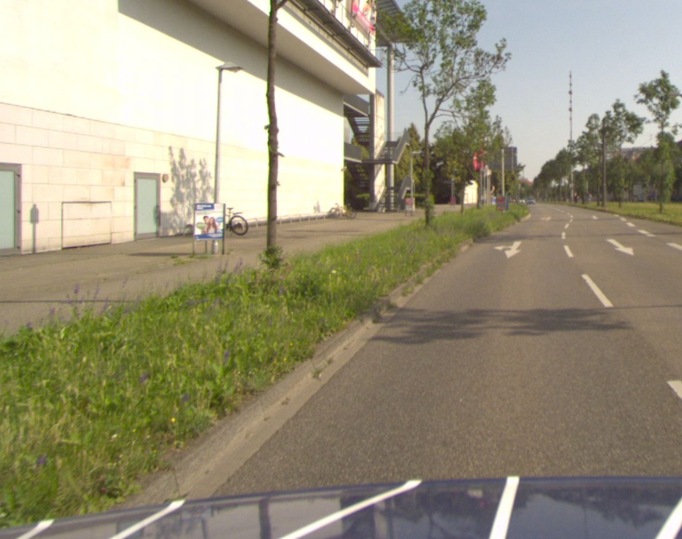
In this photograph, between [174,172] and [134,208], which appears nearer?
[134,208]

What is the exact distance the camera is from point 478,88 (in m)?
20.9

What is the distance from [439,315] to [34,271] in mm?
9441

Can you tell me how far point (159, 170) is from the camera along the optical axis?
2098cm

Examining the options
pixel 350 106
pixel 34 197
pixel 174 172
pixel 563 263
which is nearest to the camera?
pixel 563 263

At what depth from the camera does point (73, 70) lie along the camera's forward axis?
1732cm

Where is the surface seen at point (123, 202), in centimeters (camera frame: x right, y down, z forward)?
(-602, -213, 1952)

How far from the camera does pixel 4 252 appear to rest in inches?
633

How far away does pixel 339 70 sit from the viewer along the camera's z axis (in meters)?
31.5

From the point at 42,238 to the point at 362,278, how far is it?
10609 mm

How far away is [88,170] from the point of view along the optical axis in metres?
18.1

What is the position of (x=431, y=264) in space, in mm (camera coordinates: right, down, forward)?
(2075, -76, 12234)

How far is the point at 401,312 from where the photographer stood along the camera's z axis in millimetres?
8334

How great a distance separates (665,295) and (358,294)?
4.80m

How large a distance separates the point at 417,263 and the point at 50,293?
19.4 feet

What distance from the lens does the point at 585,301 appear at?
802 cm

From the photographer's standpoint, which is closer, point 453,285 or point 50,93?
point 453,285

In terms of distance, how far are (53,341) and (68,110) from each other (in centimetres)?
1262

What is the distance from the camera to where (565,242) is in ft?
58.2

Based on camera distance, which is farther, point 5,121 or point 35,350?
point 5,121

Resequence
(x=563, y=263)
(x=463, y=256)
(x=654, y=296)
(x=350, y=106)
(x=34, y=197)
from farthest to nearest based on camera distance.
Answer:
1. (x=350, y=106)
2. (x=34, y=197)
3. (x=463, y=256)
4. (x=563, y=263)
5. (x=654, y=296)

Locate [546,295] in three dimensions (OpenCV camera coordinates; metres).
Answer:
(3.39, 0.49, 8.79)

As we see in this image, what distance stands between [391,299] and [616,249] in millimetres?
9407
